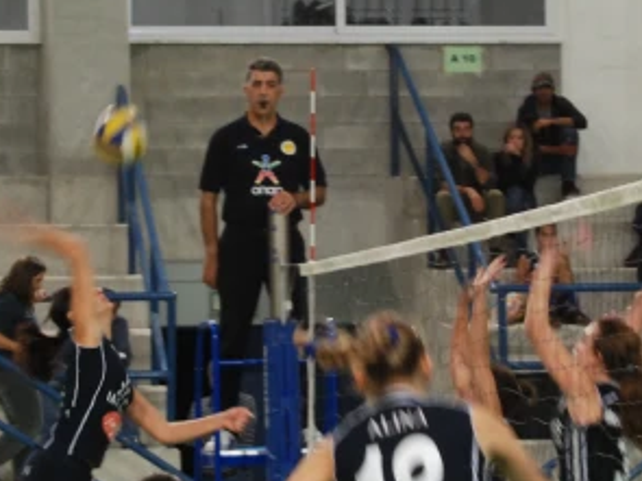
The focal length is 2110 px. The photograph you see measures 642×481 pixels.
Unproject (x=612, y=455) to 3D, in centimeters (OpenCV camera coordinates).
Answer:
(106, 78, 765)

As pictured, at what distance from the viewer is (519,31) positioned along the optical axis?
19516 millimetres

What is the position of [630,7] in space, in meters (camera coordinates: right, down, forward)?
(2.89, -2.18, 19.59)

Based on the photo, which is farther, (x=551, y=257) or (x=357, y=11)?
(x=357, y=11)

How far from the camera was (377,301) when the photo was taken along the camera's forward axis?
16.9 m

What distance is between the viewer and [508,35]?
19.5m

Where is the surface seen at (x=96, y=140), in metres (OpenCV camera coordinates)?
(-1.22, -0.55, 11.60)

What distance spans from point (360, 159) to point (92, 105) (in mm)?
2469

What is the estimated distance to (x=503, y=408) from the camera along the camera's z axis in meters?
9.90

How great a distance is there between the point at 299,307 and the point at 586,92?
29.6 feet

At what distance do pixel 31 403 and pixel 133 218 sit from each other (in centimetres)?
412

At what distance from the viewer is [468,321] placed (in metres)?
8.10

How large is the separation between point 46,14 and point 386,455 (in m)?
13.9

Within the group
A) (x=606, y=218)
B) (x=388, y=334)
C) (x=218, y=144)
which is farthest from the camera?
(x=606, y=218)

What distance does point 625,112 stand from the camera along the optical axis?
19.5 m

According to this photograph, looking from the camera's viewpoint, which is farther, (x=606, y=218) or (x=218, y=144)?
(x=606, y=218)

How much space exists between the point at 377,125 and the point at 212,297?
7.93ft

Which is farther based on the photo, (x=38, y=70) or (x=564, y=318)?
(x=38, y=70)

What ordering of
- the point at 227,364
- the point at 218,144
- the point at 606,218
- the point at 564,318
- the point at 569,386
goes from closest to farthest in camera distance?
the point at 569,386 < the point at 227,364 < the point at 218,144 < the point at 564,318 < the point at 606,218

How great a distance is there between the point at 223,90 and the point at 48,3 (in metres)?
1.73

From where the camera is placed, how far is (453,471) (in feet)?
18.1

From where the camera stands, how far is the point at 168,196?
1892 centimetres

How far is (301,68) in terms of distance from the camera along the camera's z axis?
1932 centimetres
